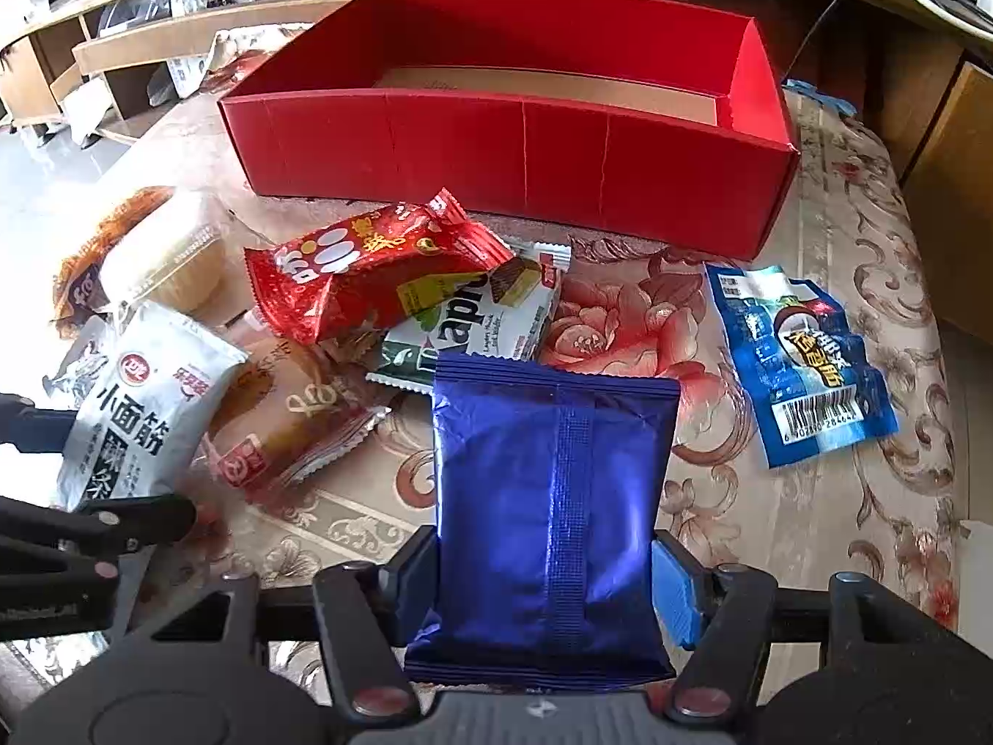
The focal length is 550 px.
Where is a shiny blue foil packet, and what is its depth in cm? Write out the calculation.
Pixel: (551, 504)
Edge pixels: (436, 514), (652, 537)
Span in the image = √((652 − 436)² + (537 − 514)²) = 217 px
Actual span ≈ 5.4 cm
Depth = focal length × actual span ÷ span in the image = 550 × 5.4 ÷ 217 = 13.7 cm
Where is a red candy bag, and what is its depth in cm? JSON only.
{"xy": [366, 263], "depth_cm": 18.7}
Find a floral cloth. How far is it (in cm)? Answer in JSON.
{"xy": [865, 490], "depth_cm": 19.0}
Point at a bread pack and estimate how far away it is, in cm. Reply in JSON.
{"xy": [293, 416], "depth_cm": 18.0}
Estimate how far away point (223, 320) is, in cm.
22.5
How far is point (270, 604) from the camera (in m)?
0.080
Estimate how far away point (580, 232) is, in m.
0.253
